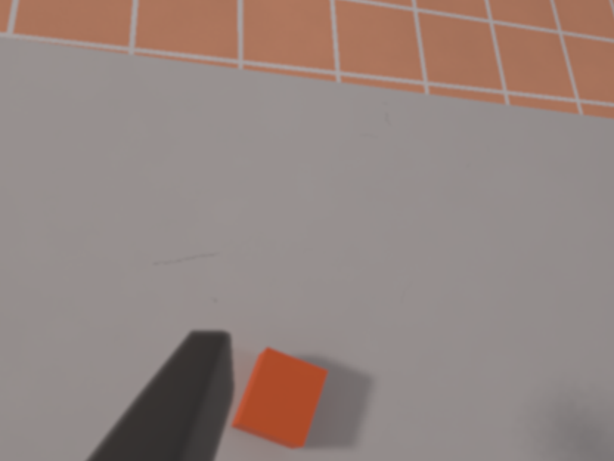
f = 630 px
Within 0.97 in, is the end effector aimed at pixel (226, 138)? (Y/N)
N
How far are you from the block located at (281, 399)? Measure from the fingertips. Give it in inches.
3.2 in
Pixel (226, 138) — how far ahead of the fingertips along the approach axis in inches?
4.5 in
